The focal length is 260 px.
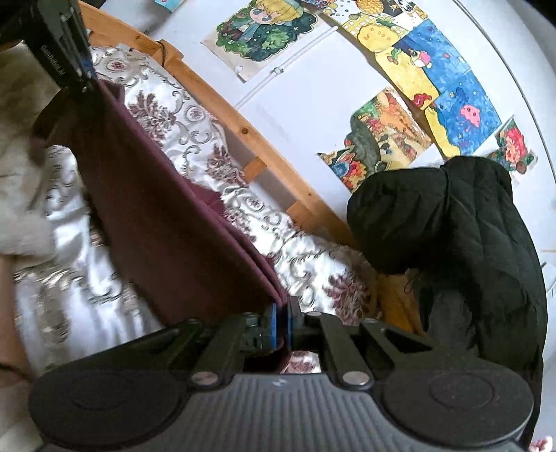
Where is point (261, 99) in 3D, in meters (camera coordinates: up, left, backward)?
(0.477, 0.065, -0.767)

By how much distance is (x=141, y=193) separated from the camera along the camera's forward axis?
158mm

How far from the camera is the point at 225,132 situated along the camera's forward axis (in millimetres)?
756

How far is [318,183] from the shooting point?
85.0 centimetres

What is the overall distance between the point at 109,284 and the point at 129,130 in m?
0.225

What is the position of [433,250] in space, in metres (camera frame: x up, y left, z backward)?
(-0.019, -0.336, -0.499)

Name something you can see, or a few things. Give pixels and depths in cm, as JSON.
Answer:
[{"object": "maroon garment", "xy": [166, 222], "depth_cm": 15.6}]

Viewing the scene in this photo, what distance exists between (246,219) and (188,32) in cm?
76.9

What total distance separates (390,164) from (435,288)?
48.6cm

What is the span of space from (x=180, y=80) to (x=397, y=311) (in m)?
0.978

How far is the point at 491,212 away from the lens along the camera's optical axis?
465 mm

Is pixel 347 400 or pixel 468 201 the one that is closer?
pixel 347 400

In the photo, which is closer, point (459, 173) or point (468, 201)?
point (468, 201)

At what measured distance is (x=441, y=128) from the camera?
2.383ft

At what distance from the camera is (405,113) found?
73.6cm

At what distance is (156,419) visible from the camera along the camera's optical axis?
38 mm

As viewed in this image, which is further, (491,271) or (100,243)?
(491,271)

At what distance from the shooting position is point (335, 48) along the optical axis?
26.88 inches
